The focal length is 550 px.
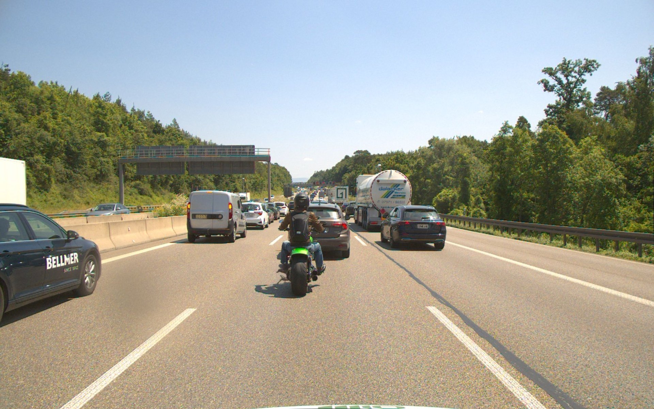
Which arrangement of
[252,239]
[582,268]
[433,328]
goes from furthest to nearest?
[252,239], [582,268], [433,328]

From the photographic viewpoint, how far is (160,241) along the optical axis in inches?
834

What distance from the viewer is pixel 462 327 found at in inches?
270

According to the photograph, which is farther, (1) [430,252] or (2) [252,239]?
(2) [252,239]

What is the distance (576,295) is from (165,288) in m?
7.11

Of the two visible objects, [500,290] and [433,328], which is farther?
[500,290]

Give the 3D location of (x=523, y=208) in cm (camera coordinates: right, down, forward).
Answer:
(2076, 77, 5983)

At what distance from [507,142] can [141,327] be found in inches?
2305

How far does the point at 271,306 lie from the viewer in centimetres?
835

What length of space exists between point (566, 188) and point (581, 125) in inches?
411

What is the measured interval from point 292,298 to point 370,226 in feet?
74.8

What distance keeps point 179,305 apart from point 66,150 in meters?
79.6

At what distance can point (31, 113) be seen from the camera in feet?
227

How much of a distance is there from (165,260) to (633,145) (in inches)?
1994

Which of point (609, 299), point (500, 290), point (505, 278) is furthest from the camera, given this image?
point (505, 278)

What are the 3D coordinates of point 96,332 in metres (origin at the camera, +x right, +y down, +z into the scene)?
(-2.76, 1.46, 6.43)

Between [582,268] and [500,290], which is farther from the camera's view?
[582,268]

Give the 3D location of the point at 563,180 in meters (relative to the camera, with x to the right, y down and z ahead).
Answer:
(20.33, -1.71, 48.42)

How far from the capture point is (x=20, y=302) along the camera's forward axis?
687 cm

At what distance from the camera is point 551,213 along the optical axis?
49415mm

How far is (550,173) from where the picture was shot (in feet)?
164

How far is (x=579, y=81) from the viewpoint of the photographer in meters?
70.0

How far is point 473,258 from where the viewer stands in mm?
15874
